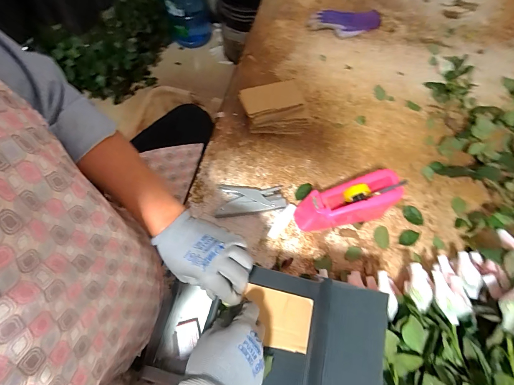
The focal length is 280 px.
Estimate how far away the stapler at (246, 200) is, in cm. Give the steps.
Edges: (220, 205), (287, 205)
Real size: about 14.9 cm
Size in pixels = 287 - 220 = 67 px
Distance from the camera = focal length * real size / size in pixels = 280 * 14.9 / 67 = 62.3 cm
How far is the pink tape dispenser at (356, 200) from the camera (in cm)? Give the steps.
Edges: (293, 217), (405, 182)
Real size: about 24.6 cm
Size in pixels = sqrt((405 - 293)^2 + (217 - 182)^2) = 117 px
Distance from the camera = focal length * real size / size in pixels = 280 * 24.6 / 117 = 58.9 cm
